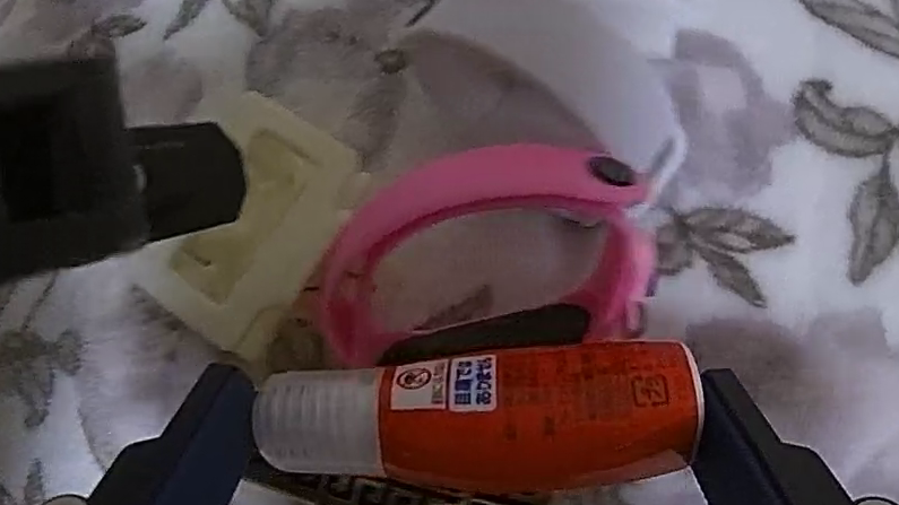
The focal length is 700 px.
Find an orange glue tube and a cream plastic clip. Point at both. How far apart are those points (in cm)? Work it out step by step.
Orange glue tube: at (572, 417), depth ~ 10.3 cm
Cream plastic clip: at (233, 279), depth ~ 13.8 cm
Gap across the image ~ 6.7 cm
Depth gap = 13.8 - 10.3 = 3.5 cm
Total distance = sqrt(gap across the image**2 + depth gap**2) = sqrt(6.7**2 + 3.5**2) = 7.6 cm
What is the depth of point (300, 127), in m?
0.150
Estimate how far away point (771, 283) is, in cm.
13.5
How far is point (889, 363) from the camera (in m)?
0.121
